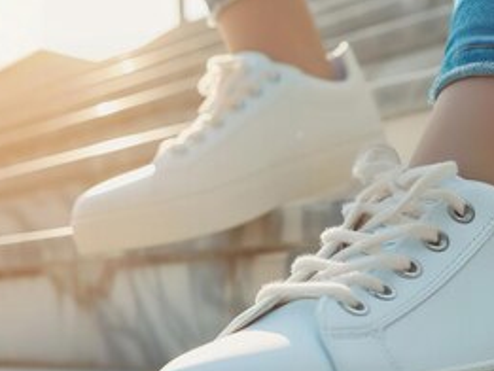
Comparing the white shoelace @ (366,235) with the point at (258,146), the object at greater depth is the point at (258,146).
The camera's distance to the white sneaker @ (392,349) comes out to 69 centimeters.
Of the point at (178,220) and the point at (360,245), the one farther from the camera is the point at (178,220).
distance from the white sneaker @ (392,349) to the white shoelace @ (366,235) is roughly 8 centimeters
